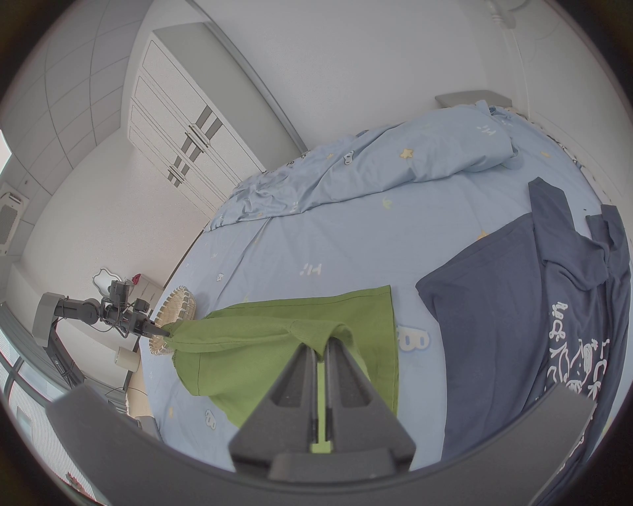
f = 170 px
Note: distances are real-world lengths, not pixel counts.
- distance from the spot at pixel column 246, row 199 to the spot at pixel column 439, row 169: 796 millimetres
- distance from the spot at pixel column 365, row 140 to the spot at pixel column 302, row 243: 396 millimetres
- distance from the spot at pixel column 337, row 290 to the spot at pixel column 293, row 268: 135 millimetres
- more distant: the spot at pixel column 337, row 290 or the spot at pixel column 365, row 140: the spot at pixel column 365, row 140
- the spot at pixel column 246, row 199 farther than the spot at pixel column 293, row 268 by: 402 millimetres
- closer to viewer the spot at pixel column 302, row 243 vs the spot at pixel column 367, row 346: the spot at pixel column 367, row 346
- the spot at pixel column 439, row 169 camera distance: 312 millimetres
